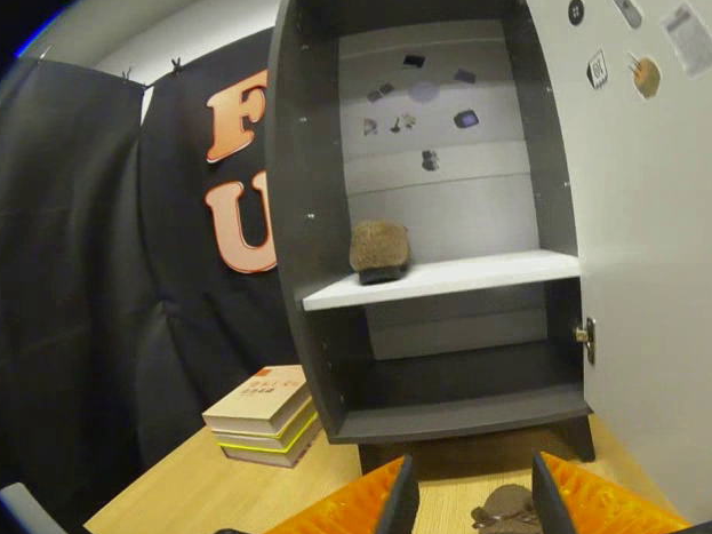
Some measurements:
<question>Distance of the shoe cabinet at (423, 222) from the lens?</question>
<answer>Somewhere near 0.67 meters.</answer>
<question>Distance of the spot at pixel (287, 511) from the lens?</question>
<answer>Somewhere near 0.43 meters.</answer>
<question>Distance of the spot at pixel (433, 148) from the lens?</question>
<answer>Somewhere near 0.65 meters.</answer>
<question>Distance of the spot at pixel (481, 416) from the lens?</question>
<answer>Somewhere near 0.41 meters.</answer>
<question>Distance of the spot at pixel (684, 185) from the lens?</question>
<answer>Somewhere near 0.16 meters.</answer>
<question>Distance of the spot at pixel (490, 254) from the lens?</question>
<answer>Somewhere near 0.64 meters.</answer>
